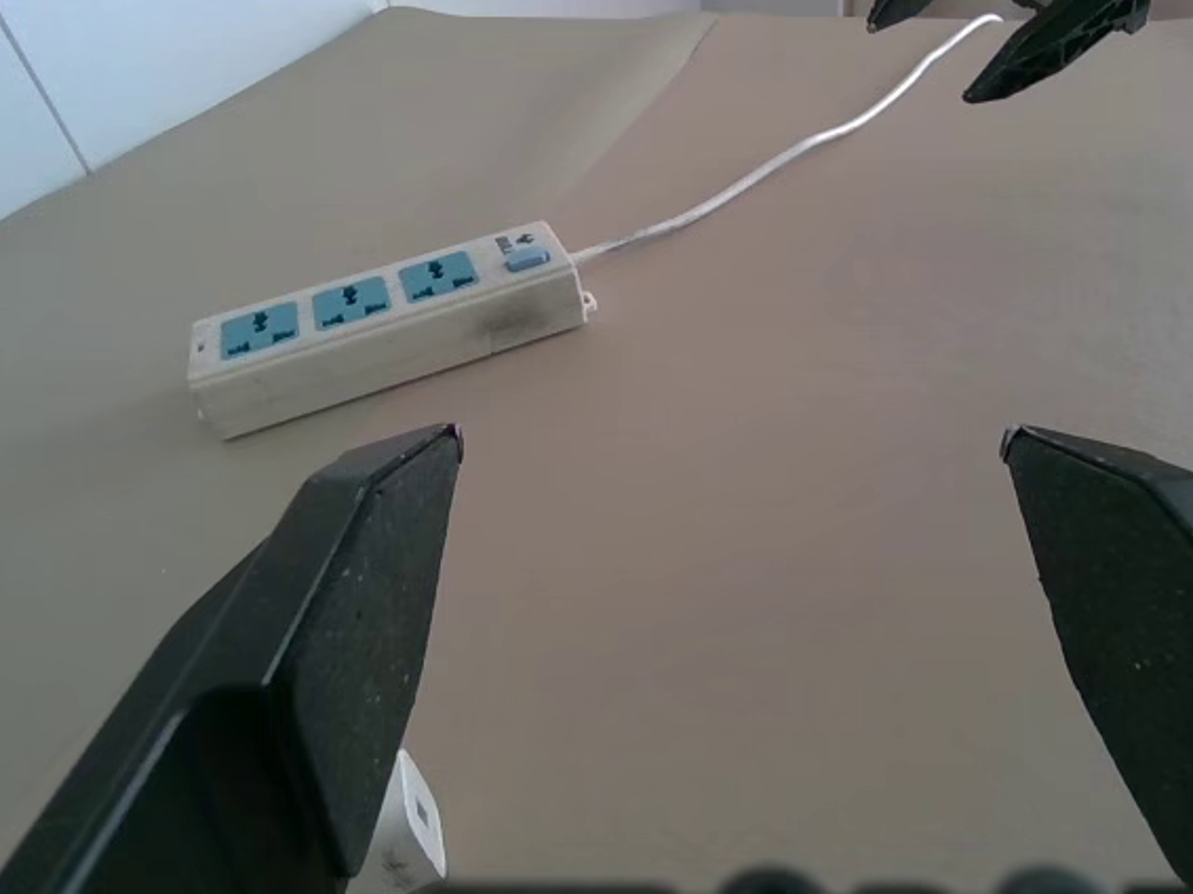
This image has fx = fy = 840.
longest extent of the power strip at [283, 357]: 17.2 cm
